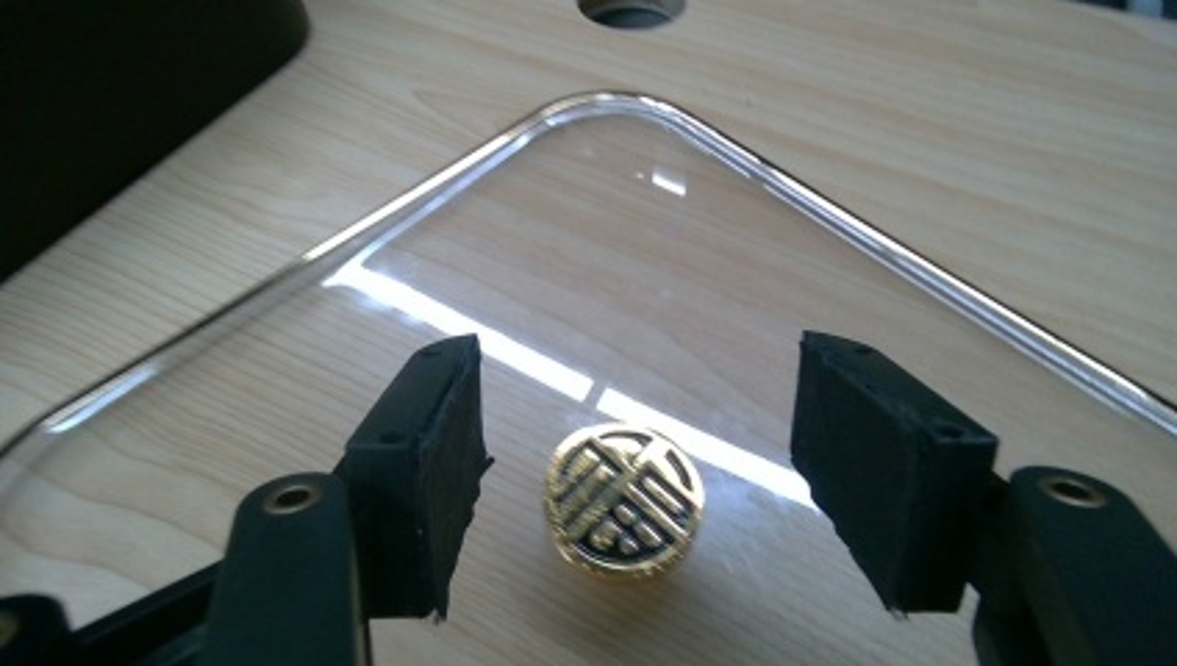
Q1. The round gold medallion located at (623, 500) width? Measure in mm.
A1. 34 millimeters

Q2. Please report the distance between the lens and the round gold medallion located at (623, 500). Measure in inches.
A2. 5.1 inches

